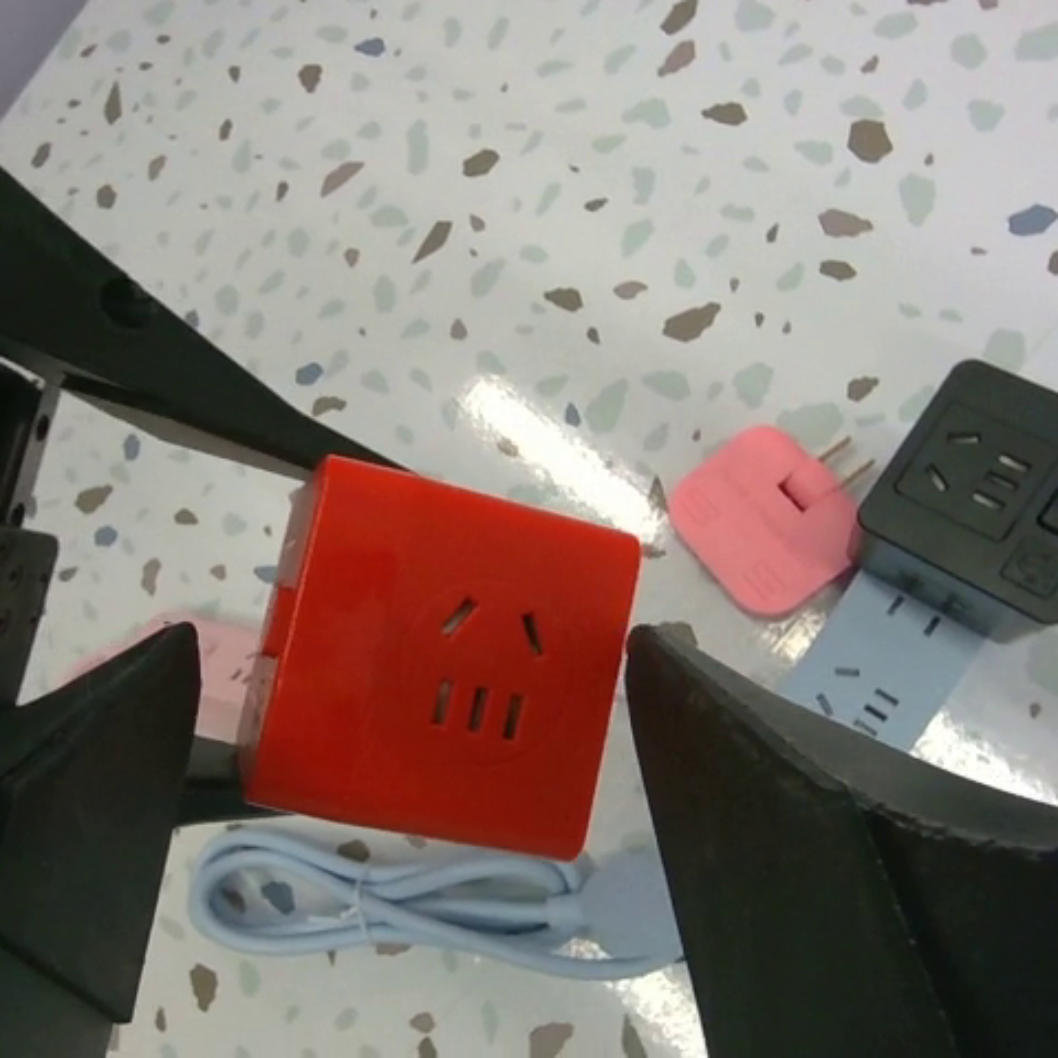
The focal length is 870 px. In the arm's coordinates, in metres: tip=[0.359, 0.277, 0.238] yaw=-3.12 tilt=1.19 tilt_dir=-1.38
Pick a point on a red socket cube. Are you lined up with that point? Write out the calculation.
Red socket cube: pixel (446, 662)
Where the gripper would land if it went straight down: (410, 646)
Gap right in the picture: about 0.007 m
Gap up in the picture: about -0.003 m
Picture right, in the arm's axes = (cos(yaw), sin(yaw)) = (cos(-3.12), sin(-3.12)) = (-1.000, -0.022)
Picture up, in the arm's axes = (-sin(yaw), cos(yaw)) = (0.022, -1.000)
Move = gap right * picture right + gap up * picture up = 0.007 * (-1.000, -0.022) + (-0.003) * (0.022, -1.000) = (-0.007, 0.003) m
New position = tip + move = (0.359, 0.277) + (-0.007, 0.003) = (0.352, 0.280) m
Length of the move = sqrt((-0.007)^2 + 0.003^2) = 0.008 m
Lined up (within 0.02 m)? 0.008 < 0.02, so yes
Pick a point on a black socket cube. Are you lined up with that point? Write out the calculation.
Black socket cube: pixel (997, 519)
Where the gripper would land if it went straight down: (410, 646)
Gap right in the picture: about 0.119 m
Gap up in the picture: about 0.048 m
Picture right, in the arm's axes = (cos(yaw), sin(yaw)) = (cos(-3.12), sin(-3.12)) = (-1.000, -0.022)
Picture up, in the arm's axes = (-sin(yaw), cos(yaw)) = (0.022, -1.000)
Move = gap right * picture right + gap up * picture up = 0.119 * (-1.000, -0.022) + 0.048 * (0.022, -1.000) = (-0.118, -0.051) m
New position = tip + move = (0.359, 0.277) + (-0.118, -0.051) = (0.241, 0.226) m
Length of the move = sqrt((-0.118)^2 + (-0.051)^2) = 0.129 m
Lined up (within 0.02 m)? 0.129 >= 0.02, so no
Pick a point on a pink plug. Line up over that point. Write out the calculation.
Pink plug: pixel (772, 519)
Where the gripper would land if it went straight down: (410, 646)
Gap right in the picture: about 0.062 m
Gap up in the picture: about 0.076 m
Picture right, in the arm's axes = (cos(yaw), sin(yaw)) = (cos(-3.12), sin(-3.12)) = (-1.000, -0.022)
Picture up, in the arm's axes = (-sin(yaw), cos(yaw)) = (0.022, -1.000)
Move = gap right * picture right + gap up * picture up = 0.062 * (-1.000, -0.022) + 0.076 * (0.022, -1.000) = (-0.060, -0.077) m
New position = tip + move = (0.359, 0.277) + (-0.060, -0.077) = (0.299, 0.200) m
Length of the move = sqrt((-0.060)^2 + (-0.077)^2) = 0.098 m
Lined up to begin with (within 0.02 m)? 0.098 >= 0.02, so no
